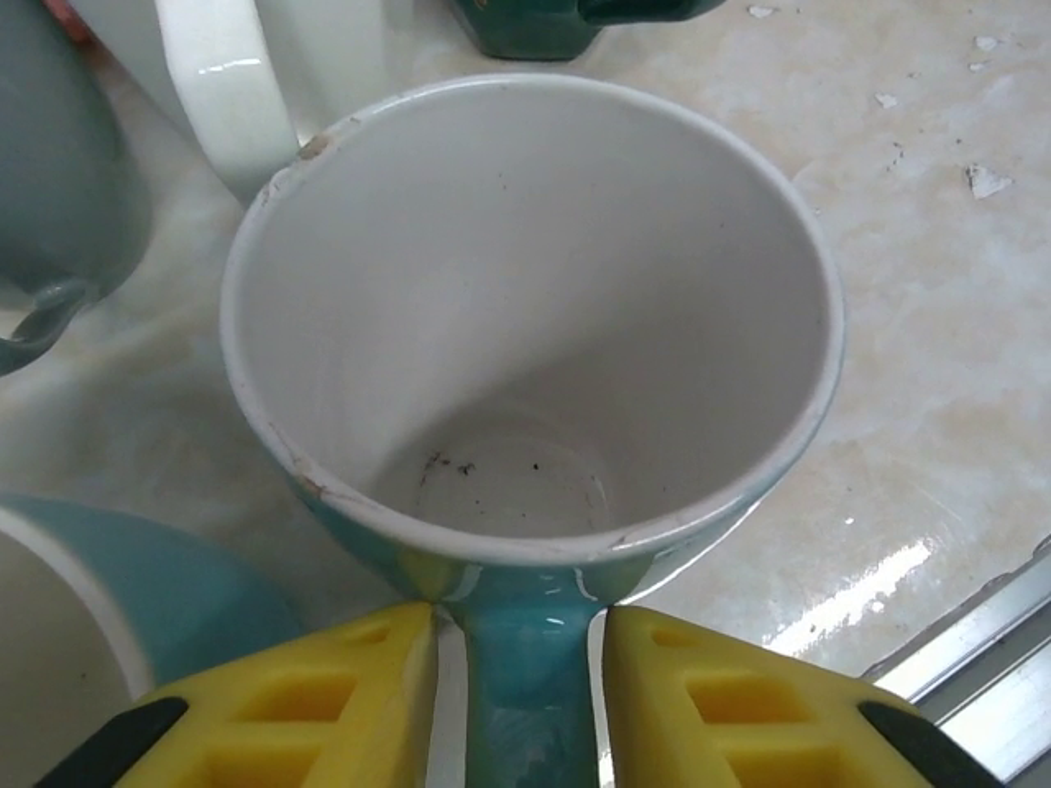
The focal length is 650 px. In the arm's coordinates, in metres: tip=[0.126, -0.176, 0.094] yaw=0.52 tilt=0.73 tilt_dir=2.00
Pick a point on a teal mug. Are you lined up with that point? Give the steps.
Teal mug: at (534, 329)
Where the gripper would land if it went straight down: (520, 635)
Error right in the image ≈ 0.005 m
Error up in the image ≈ 0.058 m
Image right, in the arm's axes = (cos(yaw), sin(yaw)) = (cos(0.52), sin(0.52)) = (0.868, 0.497)
Image up, in the arm's axes = (-sin(yaw), cos(yaw)) = (-0.497, 0.868)
Move = error right × image right + error up × image up = 0.005 × (0.868, 0.497) + 0.058 × (-0.497, 0.868) = (-0.024, 0.053) m
Target = tip + move = (0.126, -0.176) + (-0.024, 0.053) = (0.102, -0.123) m
Length of the move = √((-0.024)² + 0.053²) = 0.058 m
Lined up (within 0.02 m)? 0.058 ≥ 0.02, so no
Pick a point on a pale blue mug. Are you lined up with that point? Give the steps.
Pale blue mug: at (99, 608)
Where the gripper would land if it went straight down: (520, 635)
Error right in the image ≈ -0.051 m
Error up in the image ≈ 0.004 m
Image right, in the arm's axes = (cos(yaw), sin(yaw)) = (cos(0.52), sin(0.52)) = (0.868, 0.497)
Image up, in the arm's axes = (-sin(yaw), cos(yaw)) = (-0.497, 0.868)
Move = error right × image right + error up × image up = -0.051 × (0.868, 0.497) + 0.004 × (-0.497, 0.868) = (-0.046, -0.022) m
Target = tip + move = (0.126, -0.176) + (-0.046, -0.022) = (0.080, -0.198) m
Length of the move = √((-0.046)² + (-0.022)²) = 0.051 m
Lined up (within 0.02 m)? 0.051 ≥ 0.02, so no
